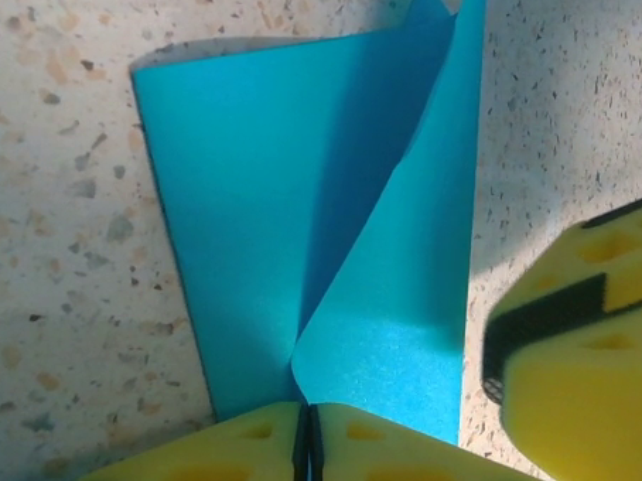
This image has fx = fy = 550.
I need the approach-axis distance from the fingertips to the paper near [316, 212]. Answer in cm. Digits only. 1.8
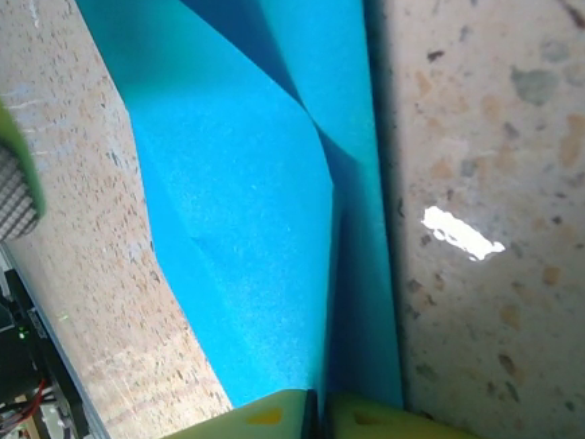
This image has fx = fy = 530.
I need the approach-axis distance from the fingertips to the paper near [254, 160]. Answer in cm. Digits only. 1.5
